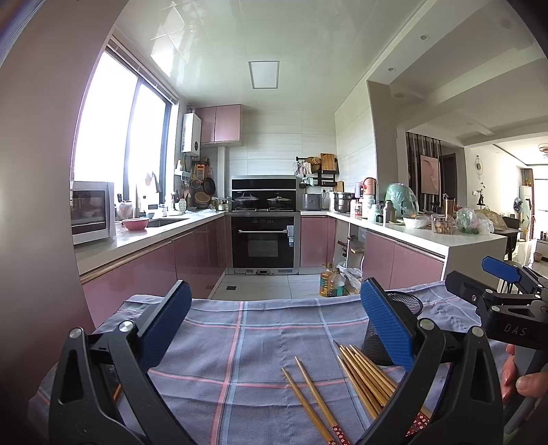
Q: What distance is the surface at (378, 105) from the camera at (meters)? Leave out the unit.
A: 1.68
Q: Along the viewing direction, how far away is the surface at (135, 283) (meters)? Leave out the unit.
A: 0.69
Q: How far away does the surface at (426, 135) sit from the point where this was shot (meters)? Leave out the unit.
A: 2.97
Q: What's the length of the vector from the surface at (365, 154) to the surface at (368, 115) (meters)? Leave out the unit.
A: 0.42
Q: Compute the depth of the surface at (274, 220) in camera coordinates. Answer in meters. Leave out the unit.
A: 2.46
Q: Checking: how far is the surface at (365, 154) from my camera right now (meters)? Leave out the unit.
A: 1.97
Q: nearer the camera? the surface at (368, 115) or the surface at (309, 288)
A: surface at (368, 115)
